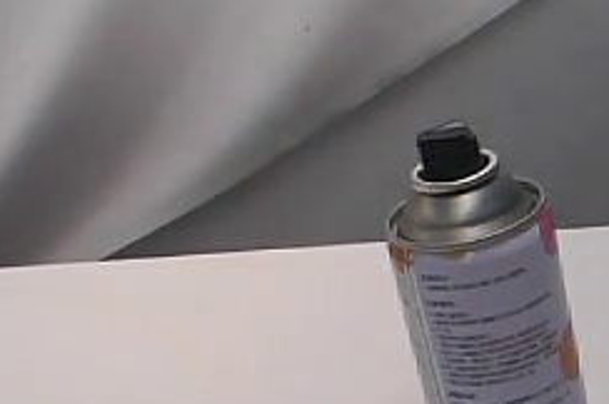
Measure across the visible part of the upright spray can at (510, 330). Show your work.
Physical span ≈ 5.7 cm
Edges: (415, 352), (569, 318)
Span in the image = √((569 - 415)² + (352 - 318)²) = 158 px
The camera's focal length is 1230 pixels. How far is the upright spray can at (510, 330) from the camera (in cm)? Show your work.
Distance from the camera = focal length × physical span / span in the image = 1230 × 5.7 / 158 = 44.4 cm
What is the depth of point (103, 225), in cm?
115.7
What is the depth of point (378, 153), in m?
1.030
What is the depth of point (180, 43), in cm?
102.8
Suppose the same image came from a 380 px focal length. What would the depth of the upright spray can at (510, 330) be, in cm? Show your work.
Distance from the camera = focal length × physical span / span in the image = 380 × 5.7 / 158 = 13.7 cm
